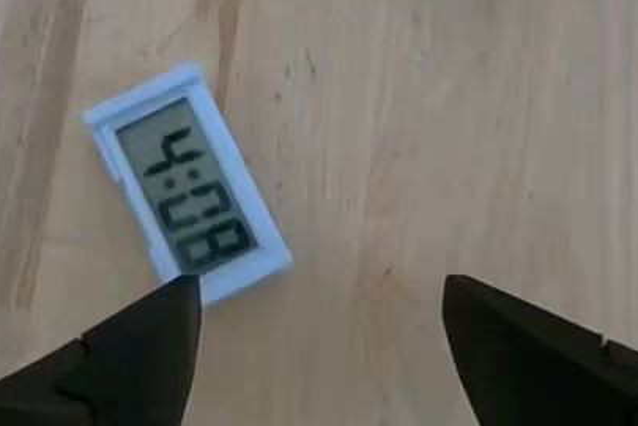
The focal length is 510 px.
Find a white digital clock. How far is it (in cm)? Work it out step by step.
Pixel: (188, 182)
Edges: (137, 88), (237, 290)
Span in the image = √((237 - 137)² + (290 - 88)²) = 225 px
Physical span ≈ 6.2 cm
Depth = focal length × physical span / span in the image = 510 × 6.2 / 225 = 14.1 cm
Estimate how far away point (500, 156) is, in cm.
15.6
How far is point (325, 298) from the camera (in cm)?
15.0
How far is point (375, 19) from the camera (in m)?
0.159
